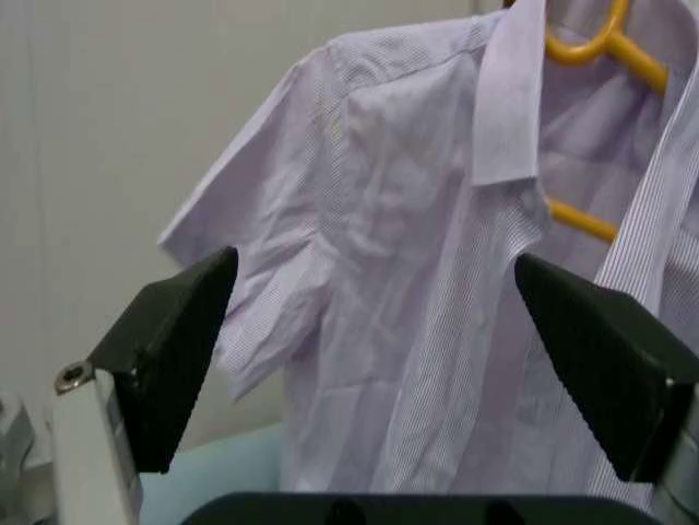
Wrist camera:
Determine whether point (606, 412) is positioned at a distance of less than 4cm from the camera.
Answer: no
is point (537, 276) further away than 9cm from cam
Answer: yes
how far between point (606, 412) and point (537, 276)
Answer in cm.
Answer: 3.6cm
